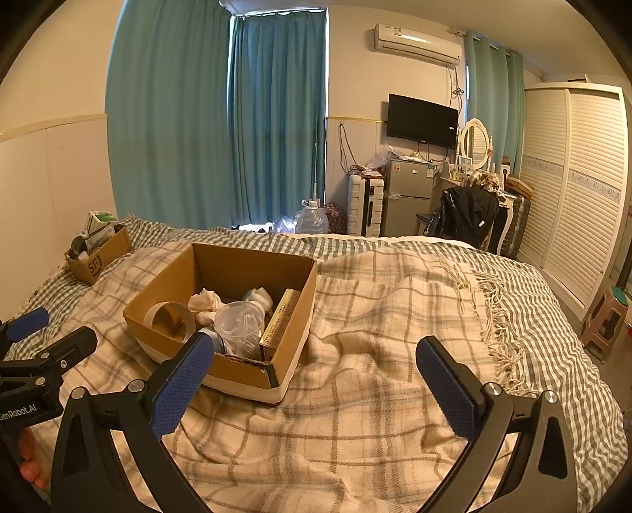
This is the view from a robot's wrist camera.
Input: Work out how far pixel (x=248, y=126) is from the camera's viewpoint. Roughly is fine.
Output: Around 2.1 m.
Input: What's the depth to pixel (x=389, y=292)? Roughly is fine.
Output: Around 0.4 m.
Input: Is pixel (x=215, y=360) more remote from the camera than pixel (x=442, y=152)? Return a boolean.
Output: False
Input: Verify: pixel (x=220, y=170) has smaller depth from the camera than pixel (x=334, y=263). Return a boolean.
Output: False
